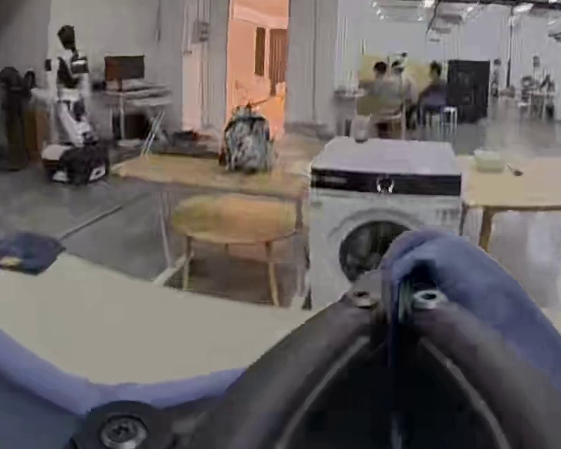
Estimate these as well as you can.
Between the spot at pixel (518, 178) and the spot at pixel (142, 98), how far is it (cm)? 540.1 centimeters.
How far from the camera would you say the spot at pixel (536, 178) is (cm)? 152.8 centimeters.
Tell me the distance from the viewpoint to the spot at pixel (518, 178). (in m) 1.537 meters.
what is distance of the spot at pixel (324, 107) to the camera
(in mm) 6219 millimeters.
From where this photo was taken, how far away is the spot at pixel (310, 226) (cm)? 157.7 centimeters.
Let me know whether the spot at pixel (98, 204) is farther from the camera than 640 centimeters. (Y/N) N.
